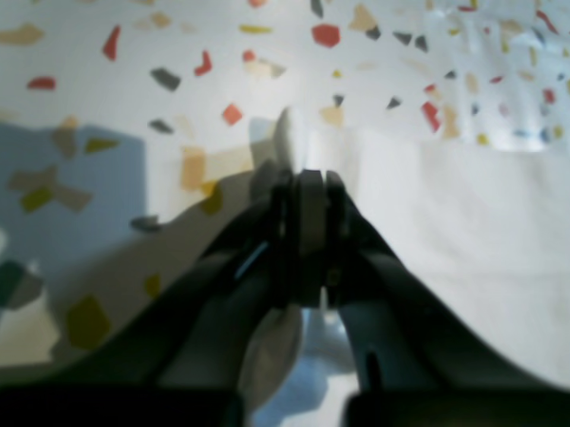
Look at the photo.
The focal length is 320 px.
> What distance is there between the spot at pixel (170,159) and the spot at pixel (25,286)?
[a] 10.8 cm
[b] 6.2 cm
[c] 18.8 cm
b
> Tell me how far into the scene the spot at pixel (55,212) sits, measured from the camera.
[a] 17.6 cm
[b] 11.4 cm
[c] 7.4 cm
b
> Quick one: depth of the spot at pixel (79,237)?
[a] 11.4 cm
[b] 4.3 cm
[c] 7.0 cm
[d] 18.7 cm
a
